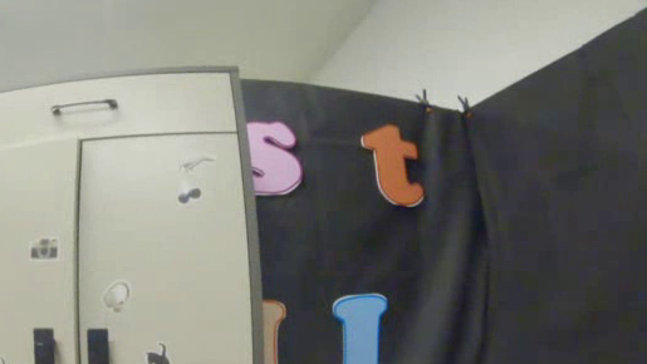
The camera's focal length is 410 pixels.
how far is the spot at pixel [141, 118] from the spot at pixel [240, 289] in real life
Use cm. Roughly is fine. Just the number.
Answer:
36
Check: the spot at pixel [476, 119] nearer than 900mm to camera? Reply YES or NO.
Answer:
NO
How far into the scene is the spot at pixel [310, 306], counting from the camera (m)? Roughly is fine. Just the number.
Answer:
0.95
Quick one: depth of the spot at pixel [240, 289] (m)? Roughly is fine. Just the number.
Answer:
0.55
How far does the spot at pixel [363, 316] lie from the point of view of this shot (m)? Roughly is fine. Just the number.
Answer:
0.99
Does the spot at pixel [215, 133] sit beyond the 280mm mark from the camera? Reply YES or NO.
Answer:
YES
